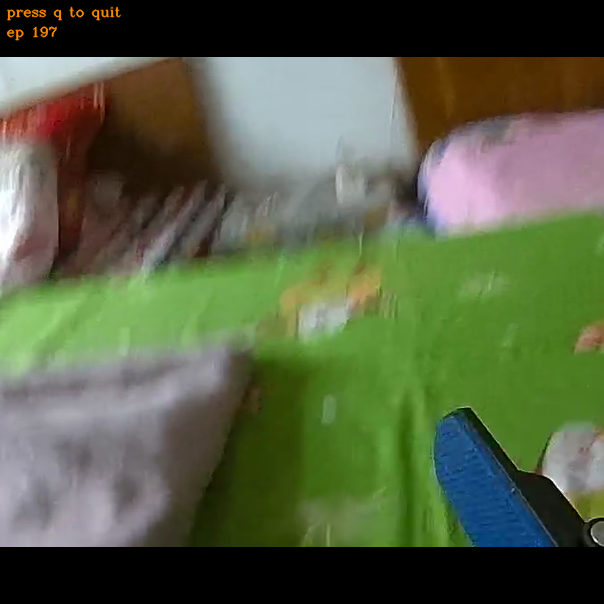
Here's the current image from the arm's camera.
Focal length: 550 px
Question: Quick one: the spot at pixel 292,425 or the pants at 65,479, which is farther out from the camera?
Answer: the spot at pixel 292,425

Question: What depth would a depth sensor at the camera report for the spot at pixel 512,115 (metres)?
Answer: 1.412 m

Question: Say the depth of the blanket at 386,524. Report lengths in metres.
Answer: 0.274 m

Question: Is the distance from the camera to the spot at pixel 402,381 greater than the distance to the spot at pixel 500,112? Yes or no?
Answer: no

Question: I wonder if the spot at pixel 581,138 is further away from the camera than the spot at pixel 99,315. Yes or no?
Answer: yes

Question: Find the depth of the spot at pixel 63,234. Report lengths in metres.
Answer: 1.343 m

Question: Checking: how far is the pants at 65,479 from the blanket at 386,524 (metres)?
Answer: 0.176 m

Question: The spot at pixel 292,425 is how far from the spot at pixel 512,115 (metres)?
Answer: 1.350 m

